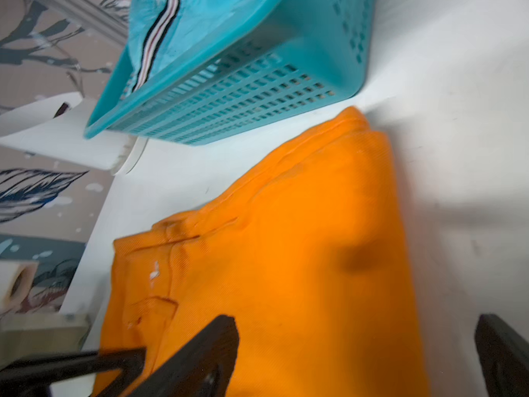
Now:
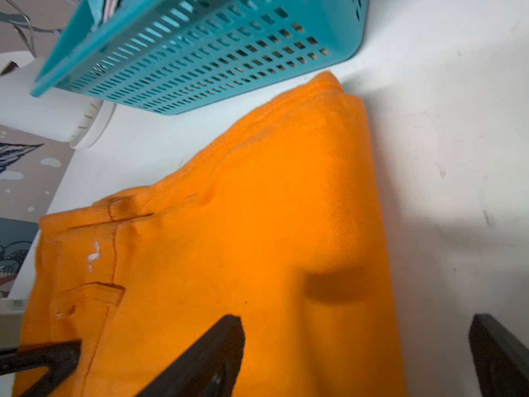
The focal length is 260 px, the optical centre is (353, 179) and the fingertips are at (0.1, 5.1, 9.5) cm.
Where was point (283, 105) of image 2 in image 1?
[312, 140]
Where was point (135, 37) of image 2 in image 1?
[170, 91]
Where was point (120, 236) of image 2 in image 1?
[174, 256]
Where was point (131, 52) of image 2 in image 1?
[166, 102]
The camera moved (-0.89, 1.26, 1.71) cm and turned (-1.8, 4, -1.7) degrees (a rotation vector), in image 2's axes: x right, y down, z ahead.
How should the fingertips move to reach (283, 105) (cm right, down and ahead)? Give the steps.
In image 1: (312, 140)
Lens distortion: small, but non-square pixels can throw off triangulation
Depth: about 17.6 cm
Right of the camera: about -4.7 cm
Down from the camera: about -4.7 cm
Offset = (right, down, depth) - fingertips = (-4.7, -4.7, 17.6) - (0.1, 5.1, 9.5) = (-4.8, -9.8, 8.1) cm
Would closing now pinch that exact spot? no
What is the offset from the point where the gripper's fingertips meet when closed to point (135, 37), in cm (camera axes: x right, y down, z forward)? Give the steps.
In image 1: (170, 91)
Lens distortion: small, but non-square pixels can throw off triangulation
Depth: about 16.6 cm
Right of the camera: about -14.0 cm
Down from the camera: about -8.5 cm
Offset = (right, down, depth) - fingertips = (-14.0, -8.5, 16.6) - (0.1, 5.1, 9.5) = (-14.1, -13.6, 7.1) cm
Would closing now pinch that exact spot? no
